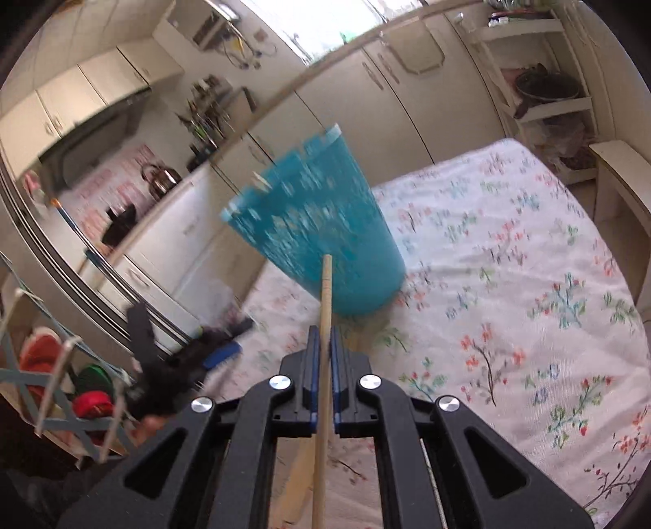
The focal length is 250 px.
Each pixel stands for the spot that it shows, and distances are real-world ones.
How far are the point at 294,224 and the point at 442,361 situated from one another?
0.153m

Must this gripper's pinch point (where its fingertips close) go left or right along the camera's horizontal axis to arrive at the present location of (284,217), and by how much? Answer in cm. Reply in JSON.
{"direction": "left", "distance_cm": 3.4}

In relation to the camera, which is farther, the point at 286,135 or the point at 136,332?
the point at 286,135

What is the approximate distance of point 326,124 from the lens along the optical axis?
3.299ft

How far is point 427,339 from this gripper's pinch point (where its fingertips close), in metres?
0.093

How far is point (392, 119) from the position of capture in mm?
891

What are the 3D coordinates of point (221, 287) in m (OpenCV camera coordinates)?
(-0.475, 0.069, 1.073)

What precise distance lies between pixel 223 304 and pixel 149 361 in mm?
929

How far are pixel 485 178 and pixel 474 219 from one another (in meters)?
0.083

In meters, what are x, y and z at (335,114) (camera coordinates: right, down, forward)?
(0.043, -0.697, 0.952)

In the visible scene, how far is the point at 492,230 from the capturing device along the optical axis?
201mm

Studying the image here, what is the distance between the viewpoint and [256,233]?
0.663 feet

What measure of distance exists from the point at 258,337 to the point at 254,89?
180.1 centimetres

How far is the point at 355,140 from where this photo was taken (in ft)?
3.361

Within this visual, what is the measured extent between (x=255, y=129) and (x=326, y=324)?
1.309m

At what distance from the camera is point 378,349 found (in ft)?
0.661

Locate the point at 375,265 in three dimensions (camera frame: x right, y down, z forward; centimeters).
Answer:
(4.4, -0.5, 22.3)

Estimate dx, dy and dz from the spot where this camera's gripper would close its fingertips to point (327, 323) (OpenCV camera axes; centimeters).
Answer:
(0.0, -0.9, 0.1)

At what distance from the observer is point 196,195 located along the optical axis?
1.269 m

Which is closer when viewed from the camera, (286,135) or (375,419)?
(375,419)

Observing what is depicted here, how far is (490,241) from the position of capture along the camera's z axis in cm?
19.6

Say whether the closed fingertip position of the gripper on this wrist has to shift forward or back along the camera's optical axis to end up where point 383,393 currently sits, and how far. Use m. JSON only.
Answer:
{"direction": "back", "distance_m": 0.057}

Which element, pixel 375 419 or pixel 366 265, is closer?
pixel 375 419

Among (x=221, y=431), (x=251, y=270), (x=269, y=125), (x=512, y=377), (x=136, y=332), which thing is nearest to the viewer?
(x=221, y=431)

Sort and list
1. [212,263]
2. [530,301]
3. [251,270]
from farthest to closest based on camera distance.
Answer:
[251,270] → [212,263] → [530,301]

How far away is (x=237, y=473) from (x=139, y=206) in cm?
183.4

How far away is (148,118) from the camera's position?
1380 millimetres
